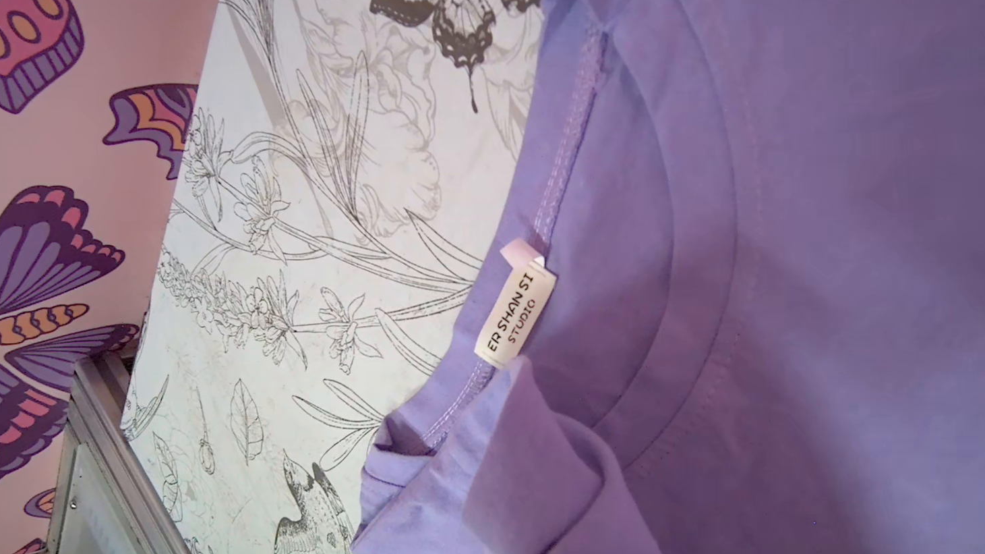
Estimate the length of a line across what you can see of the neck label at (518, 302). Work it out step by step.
Physical size ≈ 4.3 cm
Edge pixels: (501, 367), (533, 248)
Apparent size = √((533 − 501)² + (367 − 248)²) = 123 px
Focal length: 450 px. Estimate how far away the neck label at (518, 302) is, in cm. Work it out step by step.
Distance = focal length × physical size / apparent size = 450 × 4.3 / 123 = 15.7 cm
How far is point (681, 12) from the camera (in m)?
0.129
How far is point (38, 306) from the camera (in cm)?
33.4
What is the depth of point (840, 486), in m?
0.126
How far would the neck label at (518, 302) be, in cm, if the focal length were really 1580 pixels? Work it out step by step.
Distance = focal length × physical size / apparent size = 1580 × 4.3 / 123 = 55.2 cm
